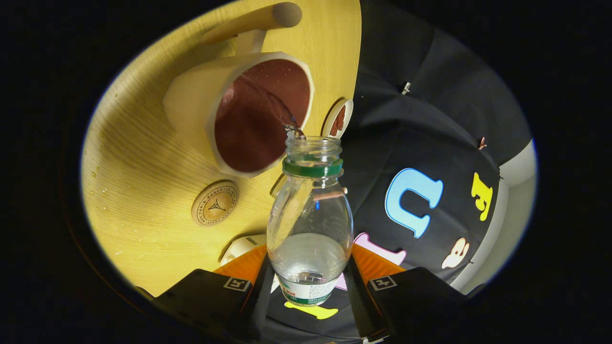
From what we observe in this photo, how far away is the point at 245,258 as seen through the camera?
9.6 centimetres

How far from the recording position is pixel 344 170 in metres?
0.69

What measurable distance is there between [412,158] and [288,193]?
81.5 cm

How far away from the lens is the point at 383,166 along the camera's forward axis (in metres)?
0.68

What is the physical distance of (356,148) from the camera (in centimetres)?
72.6

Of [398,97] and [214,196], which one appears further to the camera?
[398,97]

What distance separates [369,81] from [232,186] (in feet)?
3.46

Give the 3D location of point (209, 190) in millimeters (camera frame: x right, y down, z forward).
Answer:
(-131, 19, 173)

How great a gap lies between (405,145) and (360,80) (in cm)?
56.9

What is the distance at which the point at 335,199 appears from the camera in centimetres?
8.5

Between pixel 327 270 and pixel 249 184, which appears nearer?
pixel 327 270

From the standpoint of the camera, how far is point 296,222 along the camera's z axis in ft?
0.27

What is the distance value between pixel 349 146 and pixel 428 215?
0.57 metres

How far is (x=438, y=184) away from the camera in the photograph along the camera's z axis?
62.2 centimetres

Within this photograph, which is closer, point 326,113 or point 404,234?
point 326,113

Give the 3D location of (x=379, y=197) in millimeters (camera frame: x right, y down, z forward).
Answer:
(306, 94, 639)

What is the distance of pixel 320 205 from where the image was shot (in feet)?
0.27

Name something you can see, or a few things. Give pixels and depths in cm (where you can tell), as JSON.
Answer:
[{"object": "round wooden coaster", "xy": [215, 202], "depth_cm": 19.4}, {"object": "wooden handle", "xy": [258, 21]}, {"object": "cream cup", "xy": [239, 112]}, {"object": "yellow wooden table", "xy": [134, 157]}, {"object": "small round dish", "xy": [338, 119]}, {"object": "clear plastic bottle", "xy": [310, 224]}]
